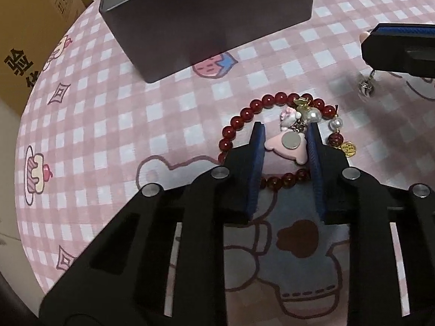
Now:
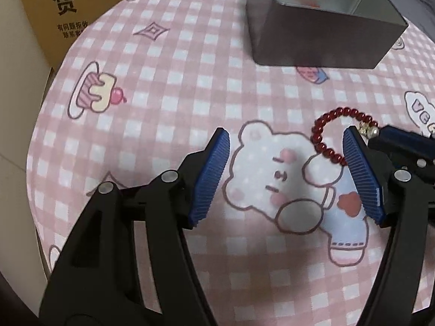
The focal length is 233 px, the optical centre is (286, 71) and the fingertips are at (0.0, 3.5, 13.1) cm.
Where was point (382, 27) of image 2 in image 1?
out of view
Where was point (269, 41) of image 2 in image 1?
[141, 51]
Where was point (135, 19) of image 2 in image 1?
[48, 87]
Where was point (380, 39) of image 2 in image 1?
out of view
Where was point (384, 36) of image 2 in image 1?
out of view
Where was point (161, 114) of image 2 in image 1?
[74, 179]
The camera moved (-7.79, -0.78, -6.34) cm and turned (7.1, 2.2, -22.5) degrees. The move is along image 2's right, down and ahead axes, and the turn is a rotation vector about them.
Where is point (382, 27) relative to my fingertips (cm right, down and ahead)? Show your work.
In image 1: out of view, so can't triangulate
Depth ~ 19.8 cm
Right of the camera ~ 8.8 cm
Down from the camera ~ -4.0 cm
From the fingertips = (right, down, depth) - fingertips = (8.8, -4.0, 19.8) - (0.0, 3.5, 13.1) = (8.8, -7.5, 6.7) cm
Between the fingers? no
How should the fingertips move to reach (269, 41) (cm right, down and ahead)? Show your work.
In image 1: (141, 51)
Lens distortion: too large to triangulate
Depth ~ 18.3 cm
Right of the camera = (x - centre x) * depth / focal length = (269 - 286) * 18.3 / 233 = -1.3 cm
Down from the camera = (y - centre y) * depth / focal length = (41 - 71) * 18.3 / 233 = -2.4 cm
From the fingertips = (right, down, depth) - fingertips = (-1.3, -2.4, 18.3) - (0.0, 3.5, 13.1) = (-1.3, -5.9, 5.2) cm
Between the fingers? no
